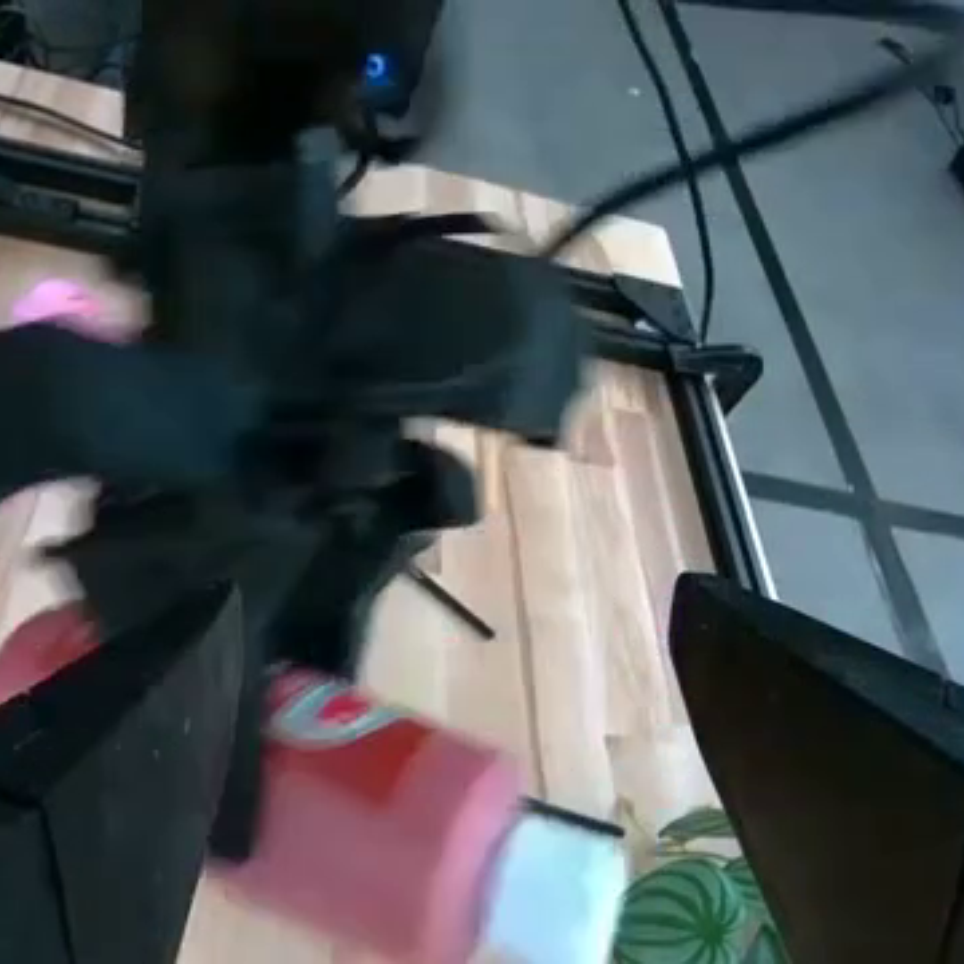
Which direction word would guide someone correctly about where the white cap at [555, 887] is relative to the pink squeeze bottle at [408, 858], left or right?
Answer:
Right
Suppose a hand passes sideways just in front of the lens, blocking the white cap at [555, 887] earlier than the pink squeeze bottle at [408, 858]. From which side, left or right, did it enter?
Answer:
Right
